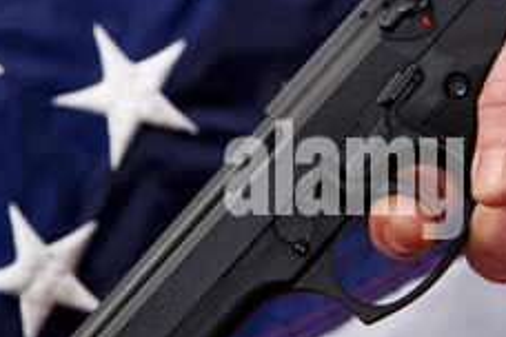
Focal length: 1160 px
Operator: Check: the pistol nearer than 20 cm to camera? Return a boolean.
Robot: False
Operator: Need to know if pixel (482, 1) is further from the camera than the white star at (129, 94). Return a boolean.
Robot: False
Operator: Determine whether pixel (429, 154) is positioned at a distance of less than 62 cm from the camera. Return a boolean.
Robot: True
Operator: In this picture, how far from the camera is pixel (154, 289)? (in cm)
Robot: 35.0
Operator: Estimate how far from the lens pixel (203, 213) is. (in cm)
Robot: 35.8
